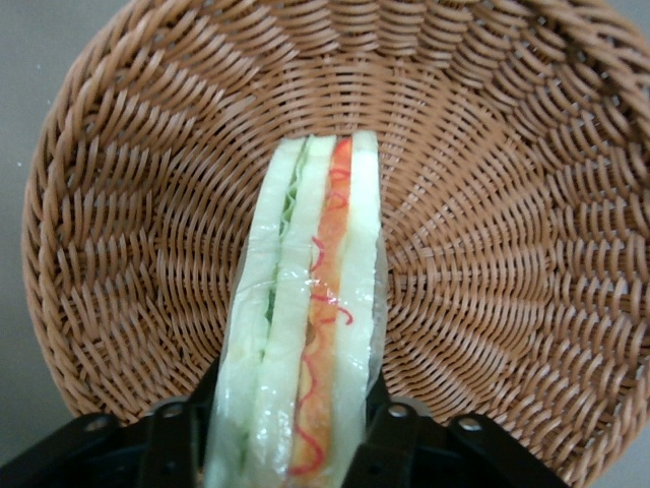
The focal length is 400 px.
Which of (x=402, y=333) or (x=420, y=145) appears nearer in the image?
(x=420, y=145)

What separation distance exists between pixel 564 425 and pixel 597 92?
0.516ft

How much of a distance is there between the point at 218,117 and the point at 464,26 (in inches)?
4.73

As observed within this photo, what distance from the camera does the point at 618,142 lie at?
16.3 cm

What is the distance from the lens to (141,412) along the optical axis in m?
0.206

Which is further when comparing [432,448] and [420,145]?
[420,145]

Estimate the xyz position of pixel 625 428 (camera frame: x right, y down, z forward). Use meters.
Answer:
(0.134, 0.081, 0.177)

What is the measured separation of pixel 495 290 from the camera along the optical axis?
8.18 inches

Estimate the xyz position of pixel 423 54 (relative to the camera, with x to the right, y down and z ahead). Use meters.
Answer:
(0.045, -0.092, 0.184)

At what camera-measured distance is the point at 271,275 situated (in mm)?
141

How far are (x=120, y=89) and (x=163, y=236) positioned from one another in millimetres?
76

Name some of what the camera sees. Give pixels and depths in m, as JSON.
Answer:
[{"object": "basket", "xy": [509, 255], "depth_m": 0.203}, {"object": "sandwich", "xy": [305, 346], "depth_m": 0.128}]

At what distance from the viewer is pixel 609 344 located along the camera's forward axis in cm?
18.7

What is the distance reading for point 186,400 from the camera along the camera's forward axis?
0.124 metres

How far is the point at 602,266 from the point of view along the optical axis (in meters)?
0.189

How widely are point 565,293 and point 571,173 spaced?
63 mm

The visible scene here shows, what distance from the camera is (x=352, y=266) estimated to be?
0.144 meters

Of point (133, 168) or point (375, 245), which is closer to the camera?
point (375, 245)
